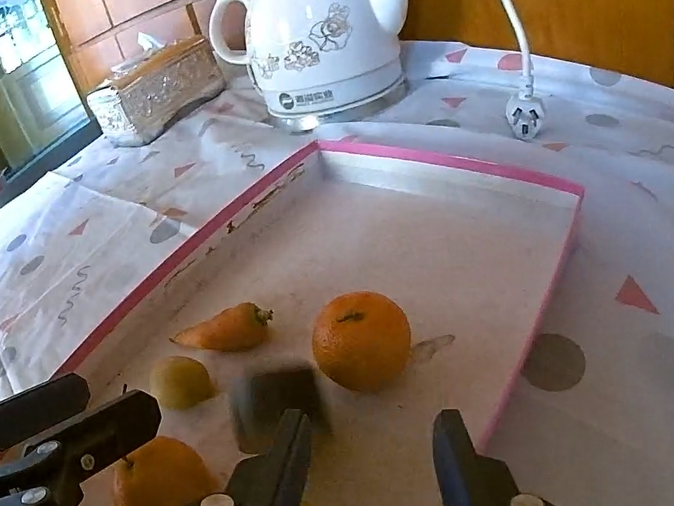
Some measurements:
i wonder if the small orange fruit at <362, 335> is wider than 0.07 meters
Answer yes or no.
No.
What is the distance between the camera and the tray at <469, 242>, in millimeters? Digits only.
232
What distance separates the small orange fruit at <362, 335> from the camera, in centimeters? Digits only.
16.1
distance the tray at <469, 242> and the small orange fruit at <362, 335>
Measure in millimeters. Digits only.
101
